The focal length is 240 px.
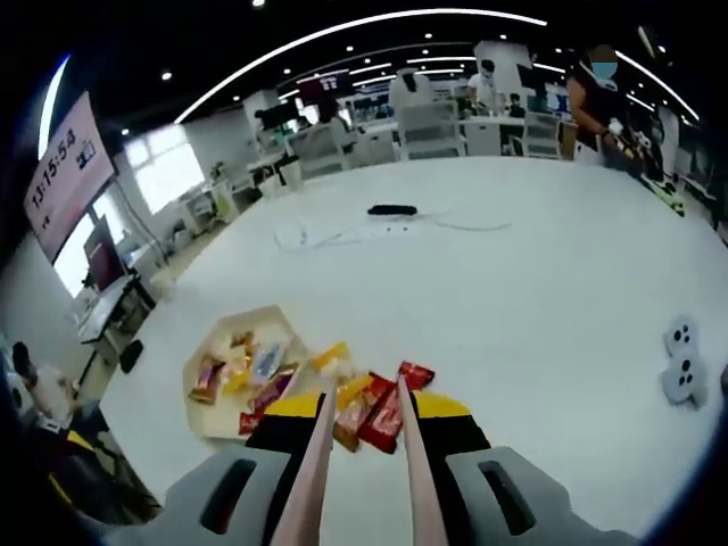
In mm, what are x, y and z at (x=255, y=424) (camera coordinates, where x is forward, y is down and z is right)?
(208, 153, -121)

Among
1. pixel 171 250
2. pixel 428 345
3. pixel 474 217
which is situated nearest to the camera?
pixel 428 345

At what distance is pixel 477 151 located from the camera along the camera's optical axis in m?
2.10

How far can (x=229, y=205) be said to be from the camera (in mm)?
3302

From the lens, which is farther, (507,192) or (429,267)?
(507,192)

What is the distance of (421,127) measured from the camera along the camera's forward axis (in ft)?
4.68

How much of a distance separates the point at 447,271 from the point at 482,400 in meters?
0.20

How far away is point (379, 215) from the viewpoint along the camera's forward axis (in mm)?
541

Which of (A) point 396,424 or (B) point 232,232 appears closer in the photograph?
(A) point 396,424

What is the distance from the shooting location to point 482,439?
0.06m

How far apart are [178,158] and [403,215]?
5465mm

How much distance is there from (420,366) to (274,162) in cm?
387.3

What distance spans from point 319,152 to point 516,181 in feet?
5.61

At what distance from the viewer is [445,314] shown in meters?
0.29

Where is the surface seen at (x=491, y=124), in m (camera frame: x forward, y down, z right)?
(1.895, -1.675, 1.314)

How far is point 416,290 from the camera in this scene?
33.2 cm

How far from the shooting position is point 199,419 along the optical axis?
22.1 cm

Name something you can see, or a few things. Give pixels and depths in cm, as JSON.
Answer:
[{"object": "hexagonal tray", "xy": [241, 364], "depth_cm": 27.2}, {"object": "wrapped snacks", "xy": [382, 412], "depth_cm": 20.3}]
